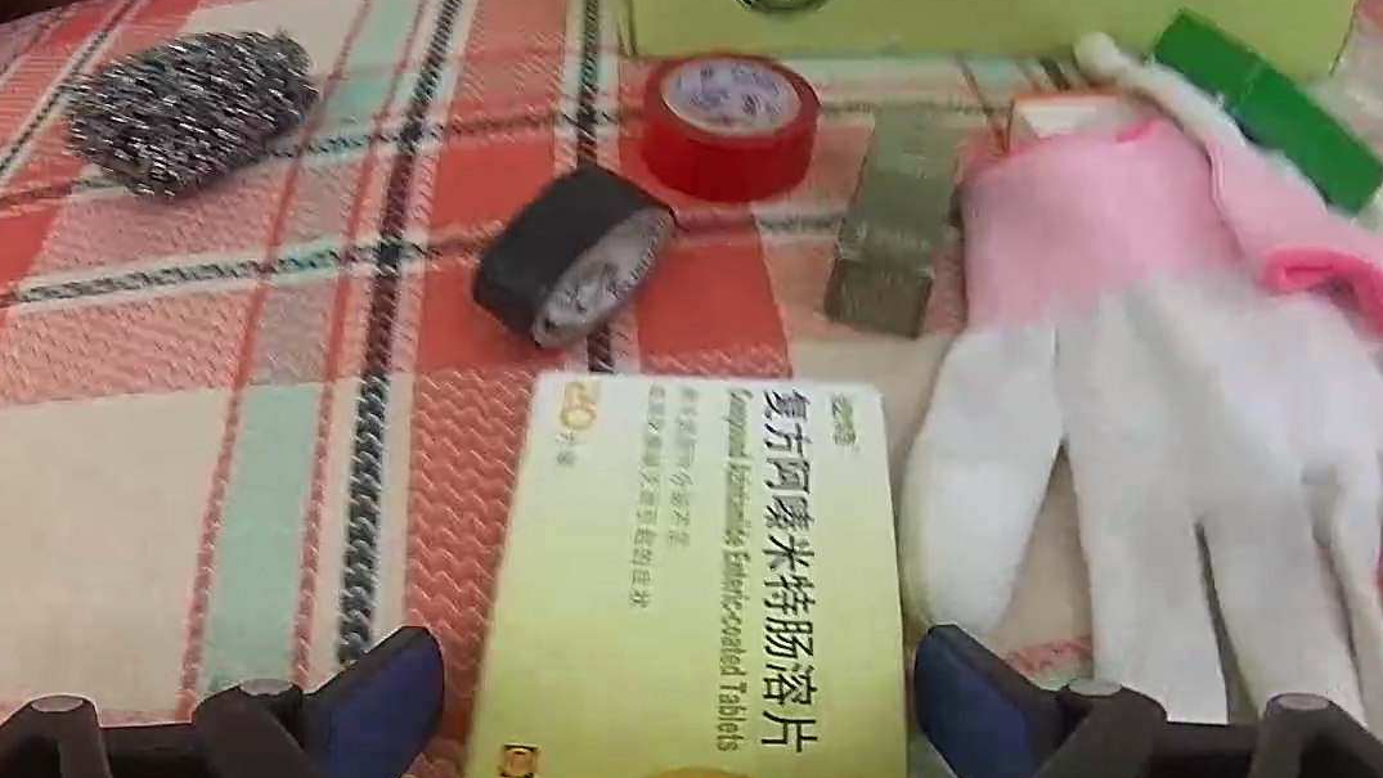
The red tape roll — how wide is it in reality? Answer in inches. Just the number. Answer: 1.7
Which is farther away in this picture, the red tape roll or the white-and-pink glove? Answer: red tape roll
